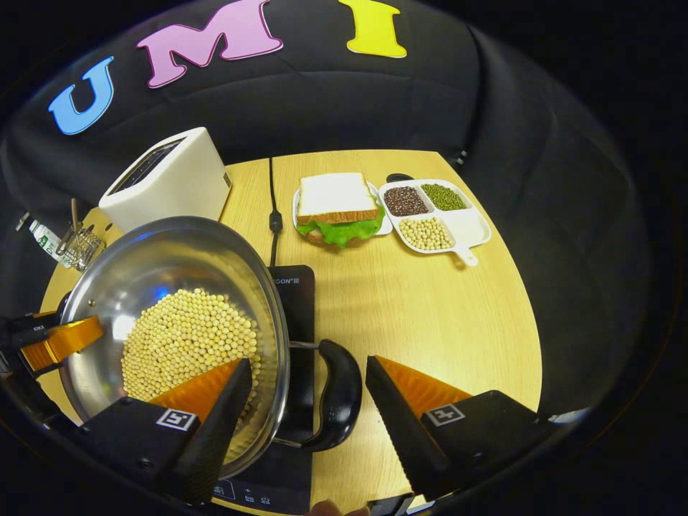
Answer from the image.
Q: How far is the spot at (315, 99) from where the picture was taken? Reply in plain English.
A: The spot at (315, 99) has a depth from the camera of 45.5cm.
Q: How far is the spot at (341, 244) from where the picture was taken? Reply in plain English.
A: The spot at (341, 244) has a depth from the camera of 27.9cm.
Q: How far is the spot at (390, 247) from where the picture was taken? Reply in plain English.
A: The spot at (390, 247) has a depth from the camera of 30.8cm.
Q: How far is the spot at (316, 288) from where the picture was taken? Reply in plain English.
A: The spot at (316, 288) has a depth from the camera of 27.2cm.
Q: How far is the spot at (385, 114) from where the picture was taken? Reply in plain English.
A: The spot at (385, 114) has a depth from the camera of 52.0cm.
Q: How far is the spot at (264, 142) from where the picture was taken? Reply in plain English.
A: The spot at (264, 142) has a depth from the camera of 53.6cm.
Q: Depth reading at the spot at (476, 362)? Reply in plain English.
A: The picture puts the spot at (476, 362) at a depth of 20.9cm.
